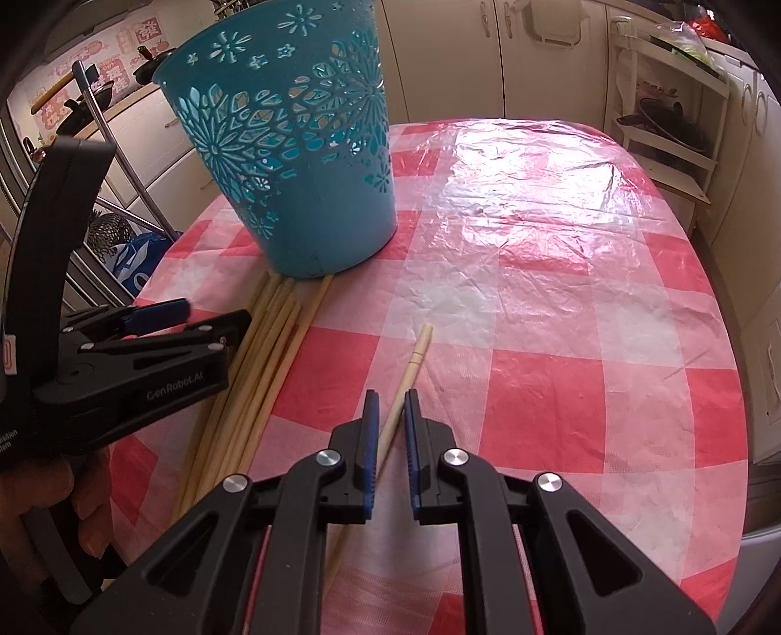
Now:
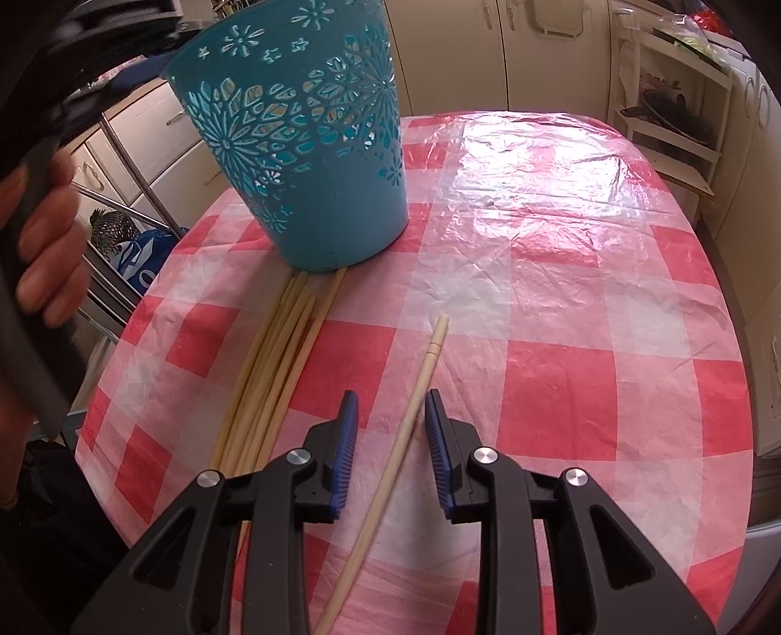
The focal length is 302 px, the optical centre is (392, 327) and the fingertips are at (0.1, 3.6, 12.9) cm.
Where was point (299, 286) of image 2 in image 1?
[286, 293]
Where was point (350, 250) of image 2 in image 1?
[336, 257]
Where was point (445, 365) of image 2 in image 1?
[428, 374]
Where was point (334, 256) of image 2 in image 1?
[320, 262]
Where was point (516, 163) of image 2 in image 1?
[507, 170]
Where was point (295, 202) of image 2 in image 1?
[281, 208]
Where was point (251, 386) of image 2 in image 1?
[235, 391]
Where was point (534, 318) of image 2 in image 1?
[520, 326]
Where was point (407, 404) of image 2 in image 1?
[388, 412]
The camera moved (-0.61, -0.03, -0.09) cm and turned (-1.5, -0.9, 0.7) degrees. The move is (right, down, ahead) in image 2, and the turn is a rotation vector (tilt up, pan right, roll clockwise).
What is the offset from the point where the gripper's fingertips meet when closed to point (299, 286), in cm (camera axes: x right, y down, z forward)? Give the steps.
Match in image 1: (286, 293)
Lens distortion: small
Without the rotation = (286, 293) rotated by (1.5, 0.9, -0.7) degrees = (291, 286)
Disparity in x = 291 - 299 = -8 px, too small to triangulate
Depth ≈ 19.0 cm
Right of the camera ≈ -6.1 cm
Down from the camera ≈ -2.6 cm
From the fingertips = (right, down, depth) - fingertips = (-6.1, -2.6, 19.0) - (0.1, 3.6, 12.9) = (-6.2, -6.2, 6.1) cm
Between the fingers? no
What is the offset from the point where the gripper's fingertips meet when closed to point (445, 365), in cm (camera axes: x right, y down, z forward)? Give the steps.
Match in image 1: (428, 374)
Lens distortion: small
Without the rotation = (428, 374) rotated by (1.5, 0.9, -0.7) degrees = (433, 366)
Disparity in x = 433 - 445 = -12 px
Pixels from centre = 433 - 392 = 41 px
Depth = (focal length * move right - pixels from centre * move ahead) / disparity = (302 * (-0.61) - 41 * (-0.09)) / (-12) = (-184.22 - (-3.69)) / (-12) = -180.53 / (-12) = 15.0 cm
Right of the camera = (x - centre x) * depth / focal length = (445 - 392) * 15.0 / 302 = 2.6 cm
Down from the camera = (y - centre y) * depth / focal length = (365 - 327) * 15.0 / 302 = 1.9 cm
From the fingertips = (right, down, depth) - fingertips = (2.6, 1.9, 15.0) - (0.1, 3.6, 12.9) = (2.5, -1.7, 2.1) cm
Between the fingers? no
